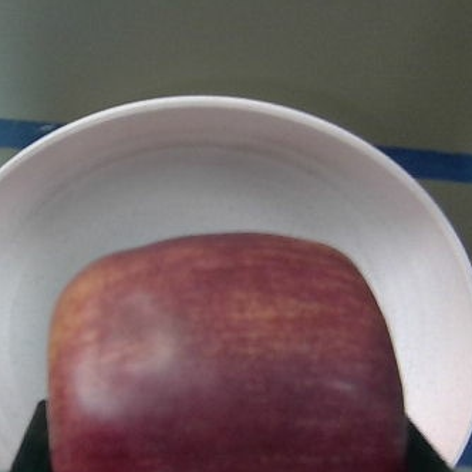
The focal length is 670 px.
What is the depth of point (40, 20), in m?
0.216
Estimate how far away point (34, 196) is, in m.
0.221
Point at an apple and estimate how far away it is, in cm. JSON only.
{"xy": [229, 432], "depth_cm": 10.9}
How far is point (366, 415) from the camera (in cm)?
11.4
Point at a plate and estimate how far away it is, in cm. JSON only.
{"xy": [147, 171], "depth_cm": 22.4}
